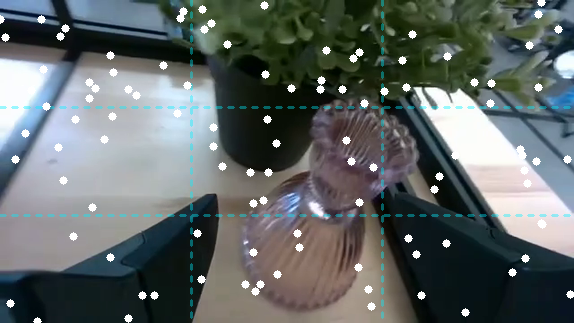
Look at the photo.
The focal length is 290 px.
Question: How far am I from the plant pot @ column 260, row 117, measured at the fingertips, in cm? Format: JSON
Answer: {"estimate_cm": 7.3}

